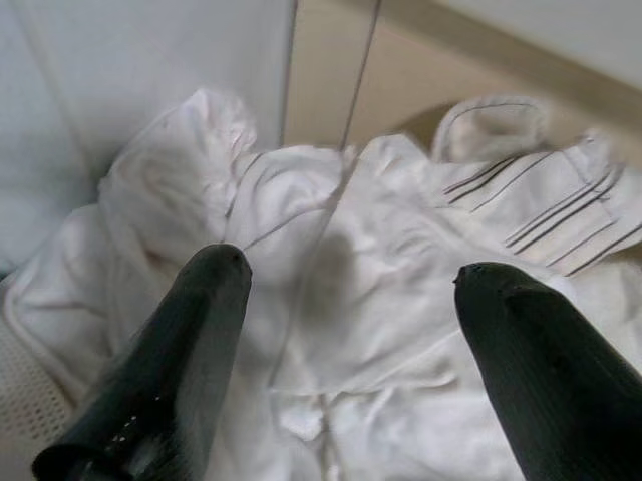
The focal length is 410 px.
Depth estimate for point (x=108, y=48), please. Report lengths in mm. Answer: 190 mm, roughly.
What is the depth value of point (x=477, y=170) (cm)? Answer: Around 19.4 cm.
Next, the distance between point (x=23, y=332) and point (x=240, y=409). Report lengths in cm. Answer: ~8.0 cm
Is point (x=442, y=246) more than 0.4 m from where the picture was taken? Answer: Nope
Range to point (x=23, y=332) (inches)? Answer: Its depth is about 5.5 in.
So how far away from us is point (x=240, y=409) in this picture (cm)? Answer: It's roughly 13.7 cm from the lens.
